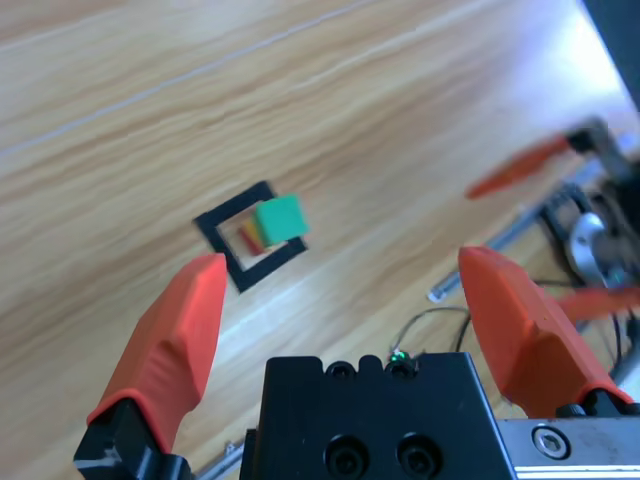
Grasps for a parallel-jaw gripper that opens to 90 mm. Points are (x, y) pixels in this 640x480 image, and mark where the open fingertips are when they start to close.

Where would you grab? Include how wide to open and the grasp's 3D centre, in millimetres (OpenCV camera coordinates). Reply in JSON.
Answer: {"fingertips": [[247, 234], [304, 213]], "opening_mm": 66, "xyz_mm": [-45, -21, 417]}

